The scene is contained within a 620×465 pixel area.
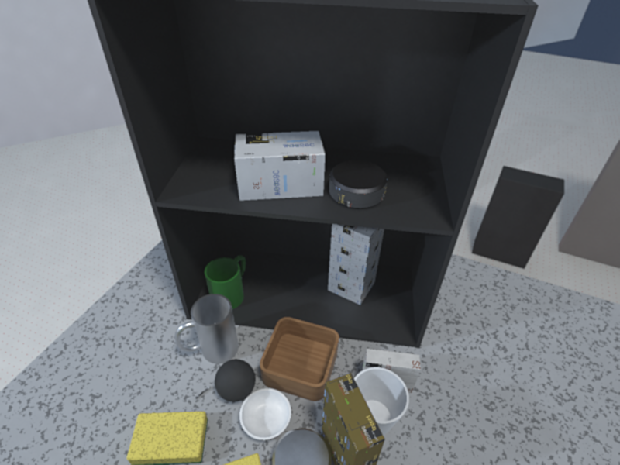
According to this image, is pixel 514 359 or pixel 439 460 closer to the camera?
pixel 439 460

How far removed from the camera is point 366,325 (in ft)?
2.60

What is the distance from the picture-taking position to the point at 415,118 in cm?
67.6

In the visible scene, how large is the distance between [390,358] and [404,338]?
12.0 centimetres

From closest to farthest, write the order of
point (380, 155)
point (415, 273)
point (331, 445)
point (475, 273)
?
point (331, 445) → point (380, 155) → point (415, 273) → point (475, 273)

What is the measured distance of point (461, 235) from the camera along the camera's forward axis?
2.04 metres

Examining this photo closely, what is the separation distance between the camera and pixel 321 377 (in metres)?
0.72

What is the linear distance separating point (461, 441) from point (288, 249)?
48.8 cm

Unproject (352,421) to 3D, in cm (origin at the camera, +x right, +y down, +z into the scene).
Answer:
(5.2, 23.2, 50.7)

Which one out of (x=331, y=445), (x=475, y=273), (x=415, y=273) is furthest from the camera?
(x=475, y=273)

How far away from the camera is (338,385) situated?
0.54 m

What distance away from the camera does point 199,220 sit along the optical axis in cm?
80.0

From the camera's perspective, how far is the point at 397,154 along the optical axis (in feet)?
2.36

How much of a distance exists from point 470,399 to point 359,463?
0.27m

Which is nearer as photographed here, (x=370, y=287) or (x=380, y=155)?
(x=380, y=155)

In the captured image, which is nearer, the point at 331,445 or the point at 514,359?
the point at 331,445

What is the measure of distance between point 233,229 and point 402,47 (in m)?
0.50

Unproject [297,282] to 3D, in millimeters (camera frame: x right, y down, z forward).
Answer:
(-27, 105, 870)

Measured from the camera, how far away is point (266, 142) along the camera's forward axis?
0.60 m

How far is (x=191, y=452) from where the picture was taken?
600mm

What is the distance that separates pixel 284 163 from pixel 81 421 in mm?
522

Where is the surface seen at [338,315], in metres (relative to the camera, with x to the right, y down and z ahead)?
(0.055, 0.163, 0.808)

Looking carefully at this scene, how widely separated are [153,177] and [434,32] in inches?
17.81
